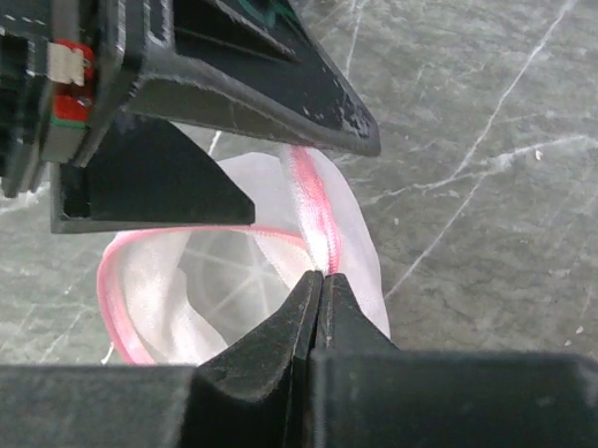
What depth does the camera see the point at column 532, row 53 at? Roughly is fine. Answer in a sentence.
The depth of the point at column 532, row 53 is 17 inches.
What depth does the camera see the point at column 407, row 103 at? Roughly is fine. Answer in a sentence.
The depth of the point at column 407, row 103 is 17 inches.
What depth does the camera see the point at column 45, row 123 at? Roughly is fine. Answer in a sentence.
The depth of the point at column 45, row 123 is 5 inches.
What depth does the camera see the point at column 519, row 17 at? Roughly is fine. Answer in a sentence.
The depth of the point at column 519, row 17 is 18 inches.
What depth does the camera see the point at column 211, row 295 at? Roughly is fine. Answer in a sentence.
The depth of the point at column 211, row 295 is 14 inches.
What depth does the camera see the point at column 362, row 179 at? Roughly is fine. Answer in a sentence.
The depth of the point at column 362, row 179 is 16 inches.
